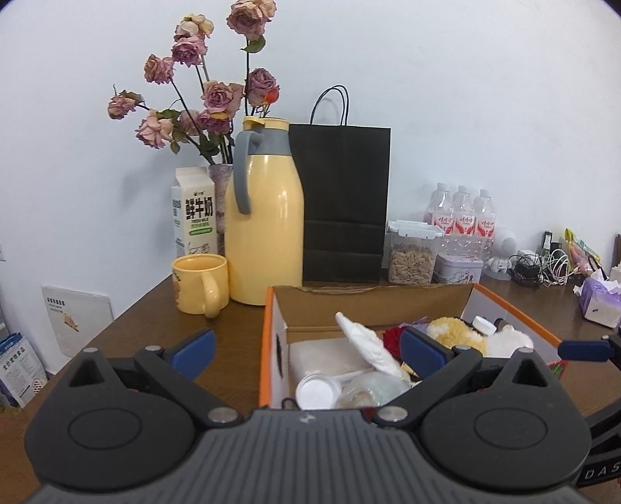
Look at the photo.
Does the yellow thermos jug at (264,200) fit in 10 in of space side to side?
yes
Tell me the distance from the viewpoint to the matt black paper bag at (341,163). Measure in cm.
It's roughly 55.9 cm from the lens.
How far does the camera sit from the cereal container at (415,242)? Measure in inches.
22.3 in, roughly.
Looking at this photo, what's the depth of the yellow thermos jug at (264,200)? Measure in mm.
Roughly 437 mm.
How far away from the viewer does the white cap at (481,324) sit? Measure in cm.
It's roughly 27.0 cm from the lens.
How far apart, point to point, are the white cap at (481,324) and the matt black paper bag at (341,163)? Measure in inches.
Just about 16.1 in.
